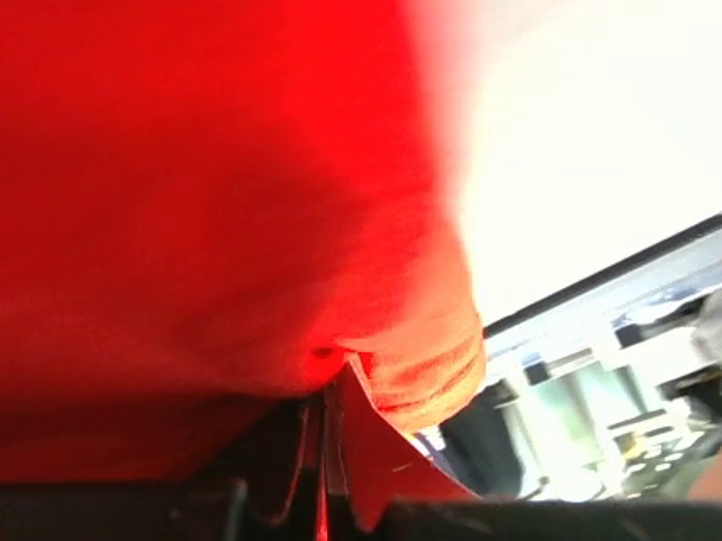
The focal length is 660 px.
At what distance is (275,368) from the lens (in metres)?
0.130

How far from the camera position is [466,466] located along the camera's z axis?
3.088 meters

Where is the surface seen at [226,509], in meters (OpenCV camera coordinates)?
(-0.007, 0.013, 0.035)

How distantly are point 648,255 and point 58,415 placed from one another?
0.208m

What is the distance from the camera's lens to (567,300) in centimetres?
26.7

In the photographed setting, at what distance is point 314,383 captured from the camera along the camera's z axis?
12.1 centimetres

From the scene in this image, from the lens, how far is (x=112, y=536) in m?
0.032

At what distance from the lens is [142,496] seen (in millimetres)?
33

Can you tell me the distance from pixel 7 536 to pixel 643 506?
1.27 inches

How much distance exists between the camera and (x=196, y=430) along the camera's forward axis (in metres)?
0.132

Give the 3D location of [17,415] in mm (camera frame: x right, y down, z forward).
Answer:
(-60, 25, 111)

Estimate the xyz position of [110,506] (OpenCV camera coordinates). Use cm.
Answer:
(-1.3, 1.2, 3.3)

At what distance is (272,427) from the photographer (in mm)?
99

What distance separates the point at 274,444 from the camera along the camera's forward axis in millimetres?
92
